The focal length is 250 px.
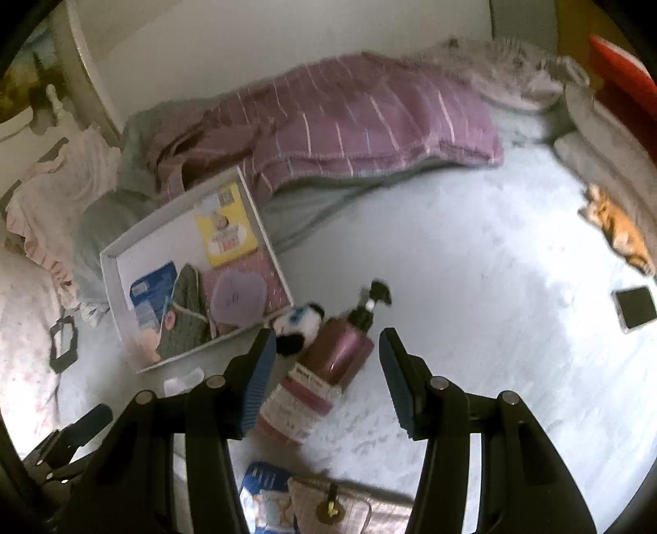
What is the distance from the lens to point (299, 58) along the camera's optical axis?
29.81 inches

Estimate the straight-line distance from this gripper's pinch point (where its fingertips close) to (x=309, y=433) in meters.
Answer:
0.132

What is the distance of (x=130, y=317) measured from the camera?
0.301m

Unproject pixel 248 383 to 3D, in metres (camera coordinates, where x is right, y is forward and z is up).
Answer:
(-0.026, 0.077, -0.038)

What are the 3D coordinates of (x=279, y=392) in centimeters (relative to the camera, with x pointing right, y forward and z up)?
(-4.1, 20.4, -10.8)

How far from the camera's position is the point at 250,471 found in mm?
197

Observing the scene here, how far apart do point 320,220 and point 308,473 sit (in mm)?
327

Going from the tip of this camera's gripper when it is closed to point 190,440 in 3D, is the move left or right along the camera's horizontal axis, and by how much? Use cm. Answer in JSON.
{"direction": "left", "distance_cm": 3.8}

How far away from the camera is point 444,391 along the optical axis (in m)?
0.069

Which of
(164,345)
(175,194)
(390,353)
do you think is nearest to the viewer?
(390,353)

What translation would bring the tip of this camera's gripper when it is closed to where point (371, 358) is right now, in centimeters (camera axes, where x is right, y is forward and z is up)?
(4.6, 12.3, -5.6)

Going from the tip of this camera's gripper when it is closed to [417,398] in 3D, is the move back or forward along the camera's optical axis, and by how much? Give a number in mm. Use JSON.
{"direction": "back", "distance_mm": 59}

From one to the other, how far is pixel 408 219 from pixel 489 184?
18.6cm

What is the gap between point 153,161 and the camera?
0.501m

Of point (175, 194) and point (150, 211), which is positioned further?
point (150, 211)

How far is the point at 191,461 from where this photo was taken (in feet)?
0.140

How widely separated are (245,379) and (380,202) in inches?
13.91

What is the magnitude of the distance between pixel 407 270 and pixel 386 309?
0.059 meters

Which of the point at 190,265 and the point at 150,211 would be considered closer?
the point at 190,265

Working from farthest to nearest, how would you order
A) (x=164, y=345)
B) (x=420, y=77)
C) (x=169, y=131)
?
(x=169, y=131) → (x=420, y=77) → (x=164, y=345)

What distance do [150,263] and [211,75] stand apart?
2.988 ft

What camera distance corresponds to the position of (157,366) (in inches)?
10.43

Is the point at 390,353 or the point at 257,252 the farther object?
the point at 257,252

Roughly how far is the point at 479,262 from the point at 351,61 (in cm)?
80.5

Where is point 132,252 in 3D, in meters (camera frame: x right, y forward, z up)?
(-0.304, 0.311, 0.029)

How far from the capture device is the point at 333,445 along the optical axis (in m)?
0.207

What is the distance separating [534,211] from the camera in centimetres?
30.8
